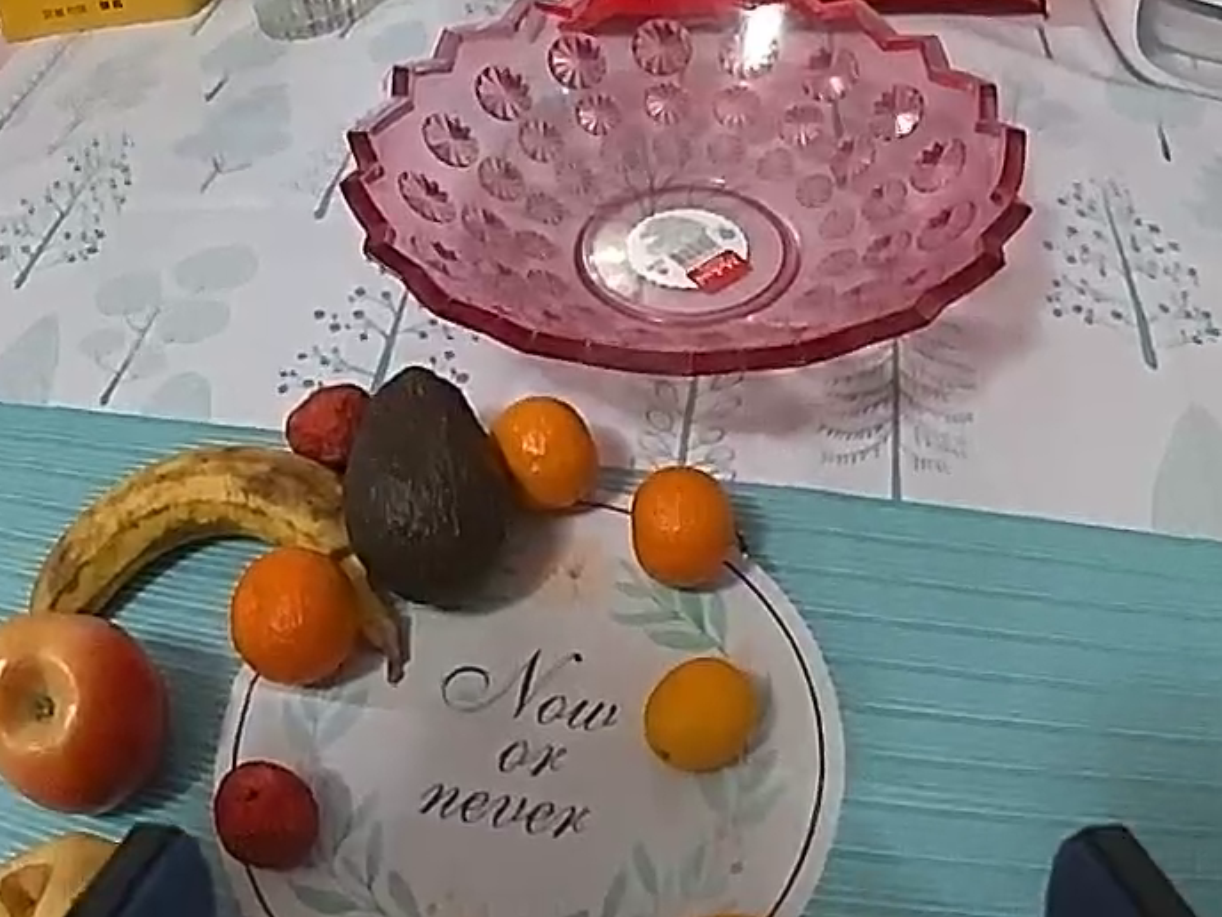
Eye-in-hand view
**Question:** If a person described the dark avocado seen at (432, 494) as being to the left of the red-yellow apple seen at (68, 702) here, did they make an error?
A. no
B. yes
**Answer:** B.

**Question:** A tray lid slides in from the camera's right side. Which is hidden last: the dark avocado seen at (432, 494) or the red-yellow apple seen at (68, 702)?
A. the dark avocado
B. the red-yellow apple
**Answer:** B.

